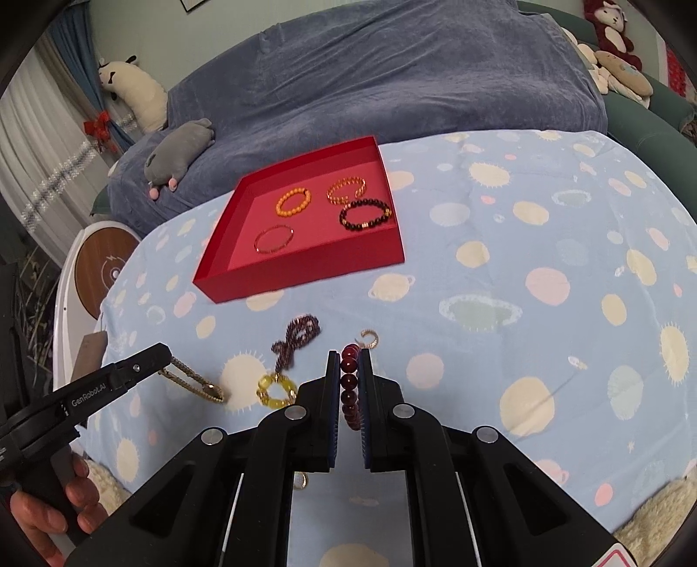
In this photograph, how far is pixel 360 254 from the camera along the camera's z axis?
0.842 ft

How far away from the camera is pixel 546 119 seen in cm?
61.3

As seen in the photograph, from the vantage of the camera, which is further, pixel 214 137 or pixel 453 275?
pixel 214 137

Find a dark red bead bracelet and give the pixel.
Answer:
[349,387]

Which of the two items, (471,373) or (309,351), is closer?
(471,373)

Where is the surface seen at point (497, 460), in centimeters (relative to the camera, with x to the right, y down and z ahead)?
(4.0, 4.4, 5.4)

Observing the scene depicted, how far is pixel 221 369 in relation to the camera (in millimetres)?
258

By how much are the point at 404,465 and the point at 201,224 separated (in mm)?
557

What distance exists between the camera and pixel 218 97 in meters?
1.05

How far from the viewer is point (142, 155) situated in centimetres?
94.8

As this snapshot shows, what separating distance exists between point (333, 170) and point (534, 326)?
37.8 centimetres

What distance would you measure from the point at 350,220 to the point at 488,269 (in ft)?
0.59

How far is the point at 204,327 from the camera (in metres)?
0.30

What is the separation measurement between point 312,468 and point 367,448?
17mm

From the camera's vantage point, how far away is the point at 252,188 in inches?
17.28

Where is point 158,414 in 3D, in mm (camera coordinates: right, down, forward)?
(-233, 146, 245)

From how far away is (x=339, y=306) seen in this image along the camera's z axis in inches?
10.26

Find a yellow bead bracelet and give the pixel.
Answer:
(274,387)

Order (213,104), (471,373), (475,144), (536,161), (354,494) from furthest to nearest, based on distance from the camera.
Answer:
(213,104) → (475,144) → (536,161) → (471,373) → (354,494)
